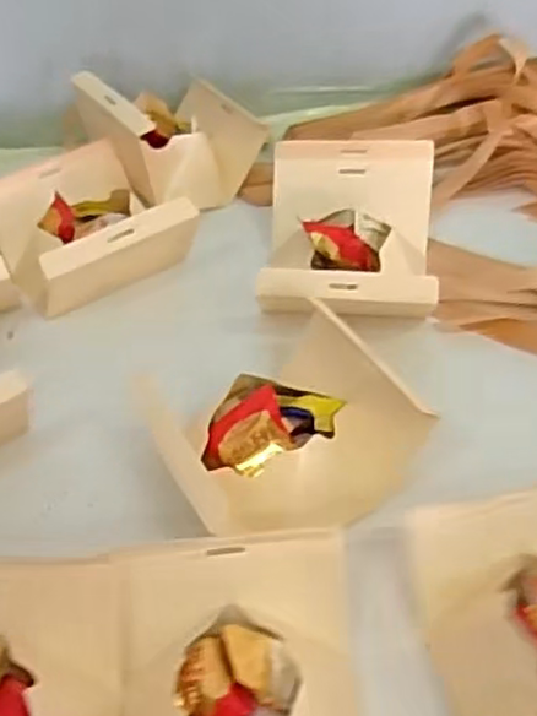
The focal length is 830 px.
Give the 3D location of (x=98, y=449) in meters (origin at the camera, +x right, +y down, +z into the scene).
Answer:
(-0.116, 0.063, 0.558)

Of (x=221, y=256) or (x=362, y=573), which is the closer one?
(x=362, y=573)

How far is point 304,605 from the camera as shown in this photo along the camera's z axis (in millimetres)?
435

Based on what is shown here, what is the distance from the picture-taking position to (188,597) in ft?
1.440

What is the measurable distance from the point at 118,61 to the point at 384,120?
0.255 meters

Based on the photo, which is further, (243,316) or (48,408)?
(243,316)

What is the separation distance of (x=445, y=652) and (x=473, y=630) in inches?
0.79

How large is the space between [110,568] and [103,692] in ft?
0.222

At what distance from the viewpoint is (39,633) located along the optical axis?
1.389ft

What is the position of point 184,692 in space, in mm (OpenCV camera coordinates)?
(-41, 162, 387)

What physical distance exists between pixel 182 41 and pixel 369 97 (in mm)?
190

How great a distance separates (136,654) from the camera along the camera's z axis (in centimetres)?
43.1

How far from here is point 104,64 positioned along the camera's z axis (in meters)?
0.798

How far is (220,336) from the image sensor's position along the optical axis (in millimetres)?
646

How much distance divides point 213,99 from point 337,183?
173 millimetres

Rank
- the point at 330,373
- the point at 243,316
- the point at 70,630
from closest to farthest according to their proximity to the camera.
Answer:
the point at 70,630, the point at 330,373, the point at 243,316

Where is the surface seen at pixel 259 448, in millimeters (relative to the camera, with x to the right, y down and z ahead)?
(-6, 55, 498)

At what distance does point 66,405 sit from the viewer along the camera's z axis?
580 millimetres

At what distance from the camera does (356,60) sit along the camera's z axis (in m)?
0.843

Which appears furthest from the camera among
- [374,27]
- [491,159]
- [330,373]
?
[374,27]

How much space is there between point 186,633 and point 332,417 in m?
0.167

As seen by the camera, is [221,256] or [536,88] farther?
[536,88]

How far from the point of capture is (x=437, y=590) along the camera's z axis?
45.8cm
